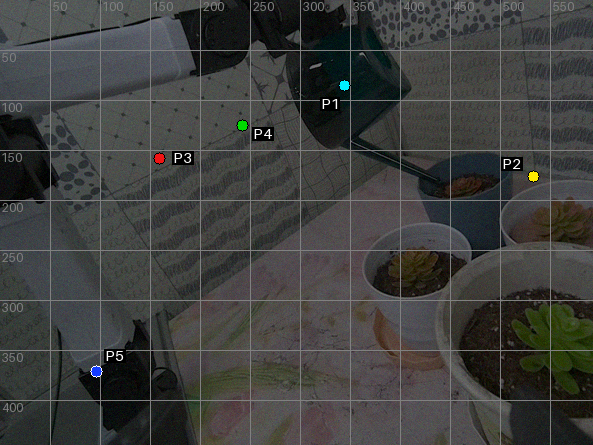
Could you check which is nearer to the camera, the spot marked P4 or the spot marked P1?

The spot marked P1

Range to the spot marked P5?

About 445 mm

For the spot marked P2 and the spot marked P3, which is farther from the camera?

The spot marked P3

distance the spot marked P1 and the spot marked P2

About 424 mm

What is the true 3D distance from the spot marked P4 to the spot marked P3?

About 183 mm

